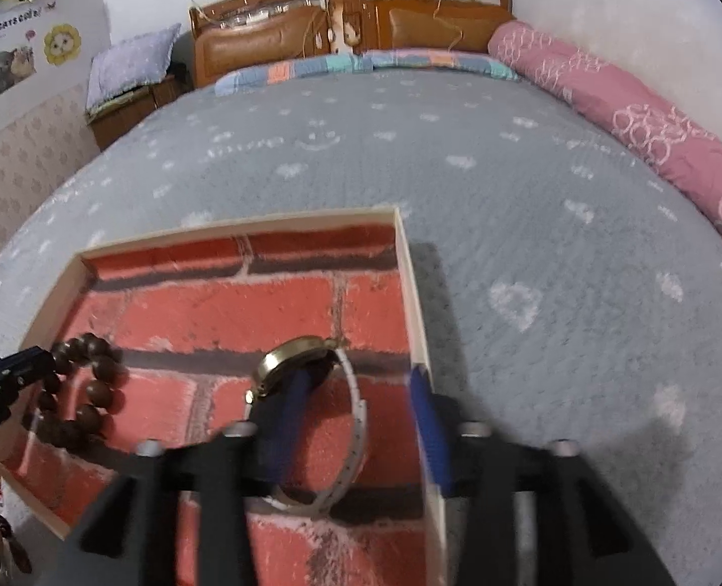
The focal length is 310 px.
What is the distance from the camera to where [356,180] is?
12.34 inches

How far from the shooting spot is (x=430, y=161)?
337 mm

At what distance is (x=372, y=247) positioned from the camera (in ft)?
0.750

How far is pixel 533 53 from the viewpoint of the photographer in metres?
0.786

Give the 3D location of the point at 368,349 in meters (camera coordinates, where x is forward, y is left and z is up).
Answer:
(0.173, -0.004, -0.032)

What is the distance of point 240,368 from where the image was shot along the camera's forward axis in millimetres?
169

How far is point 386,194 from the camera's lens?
0.948ft

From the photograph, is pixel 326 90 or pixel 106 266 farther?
pixel 326 90

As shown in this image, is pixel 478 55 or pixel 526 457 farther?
pixel 478 55

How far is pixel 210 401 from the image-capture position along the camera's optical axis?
154 mm

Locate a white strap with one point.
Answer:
(359,424)

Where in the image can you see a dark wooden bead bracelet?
[88, 392]

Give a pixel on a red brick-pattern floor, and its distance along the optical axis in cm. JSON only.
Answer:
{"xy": [253, 312], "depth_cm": 19.7}

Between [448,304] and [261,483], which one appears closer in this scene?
[261,483]

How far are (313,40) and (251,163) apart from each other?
1.341 m

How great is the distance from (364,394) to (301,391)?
54 millimetres

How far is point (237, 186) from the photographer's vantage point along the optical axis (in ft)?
1.091

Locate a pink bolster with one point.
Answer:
[656, 127]

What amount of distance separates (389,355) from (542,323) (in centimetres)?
10.0

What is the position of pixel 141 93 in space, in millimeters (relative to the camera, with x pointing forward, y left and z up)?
(1068, 1161, 1061)
